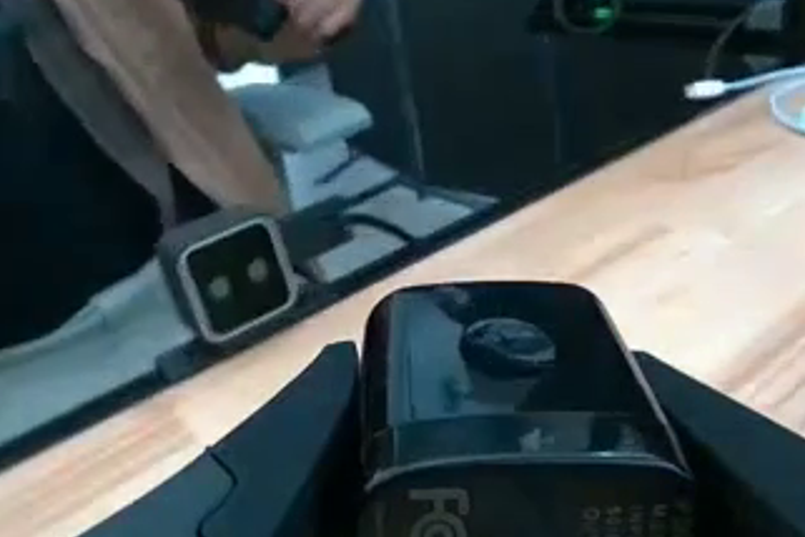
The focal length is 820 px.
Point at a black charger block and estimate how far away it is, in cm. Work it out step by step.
Location: (500, 460)
Edges: (364, 493), (693, 493)
Size in pixels = 693 − 364 = 329 px
Actual size ≈ 2.8 cm
Depth = focal length × actual size / size in pixels = 820 × 2.8 / 329 = 7.0 cm
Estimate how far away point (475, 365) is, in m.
0.085
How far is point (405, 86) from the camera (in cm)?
245.4
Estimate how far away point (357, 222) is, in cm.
39.2
